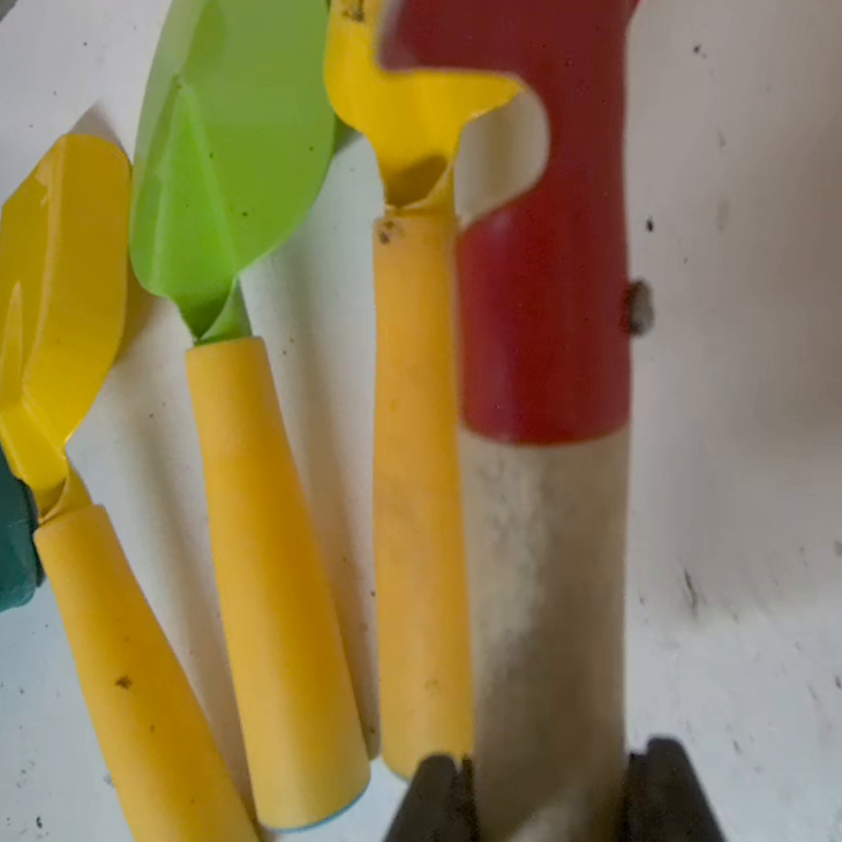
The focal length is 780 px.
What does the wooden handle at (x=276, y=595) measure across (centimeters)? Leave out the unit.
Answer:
2.3
